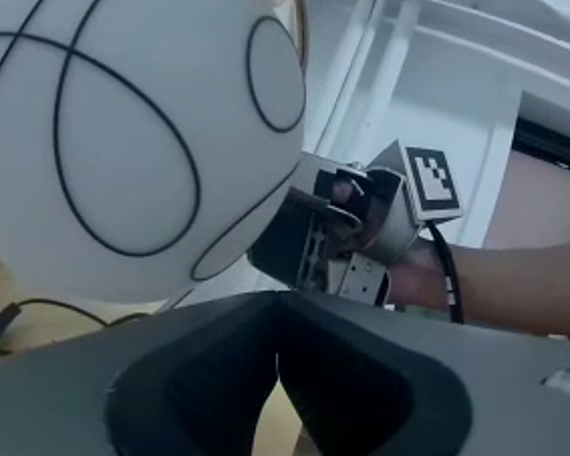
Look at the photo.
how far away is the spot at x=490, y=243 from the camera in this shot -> 54.9 in
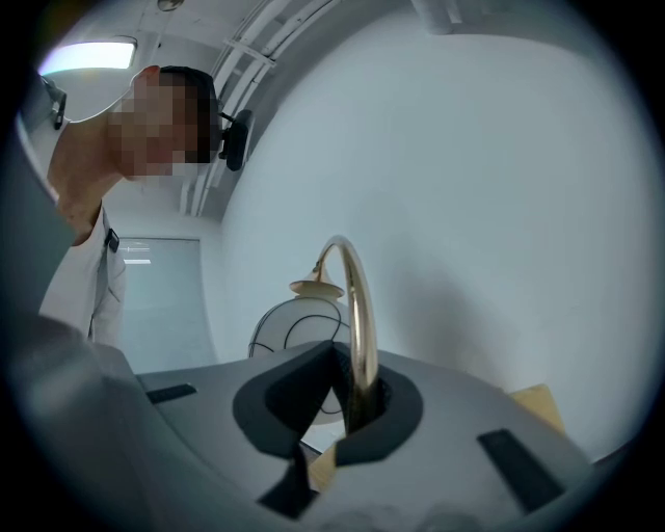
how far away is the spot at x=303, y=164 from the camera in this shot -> 27.5 in
